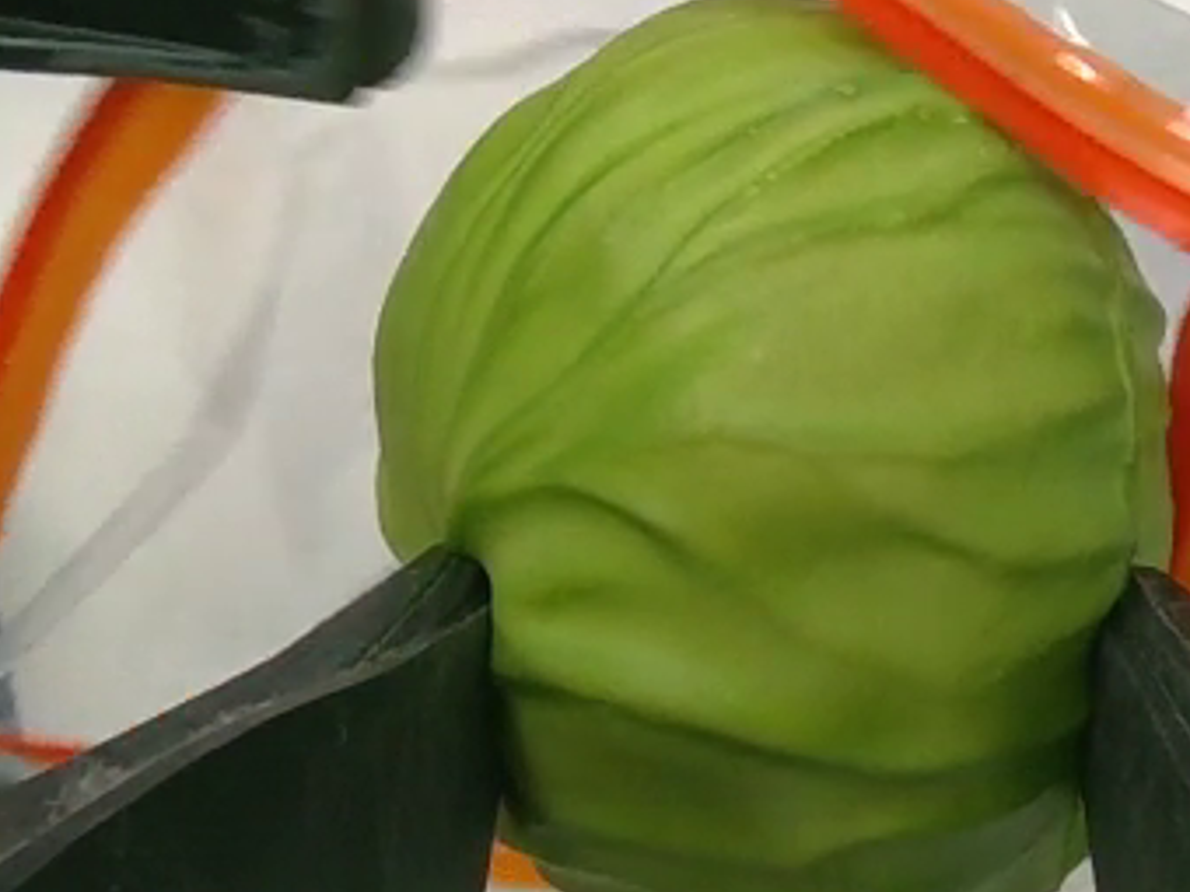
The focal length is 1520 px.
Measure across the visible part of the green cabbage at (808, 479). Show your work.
Real size ≈ 6.2 cm
Edges: (494, 607), (1159, 338)
Size in the image = √((1159 - 494)² + (607 - 338)²) = 717 px
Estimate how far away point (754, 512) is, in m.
0.116
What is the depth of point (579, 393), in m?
0.124
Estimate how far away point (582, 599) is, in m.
0.120
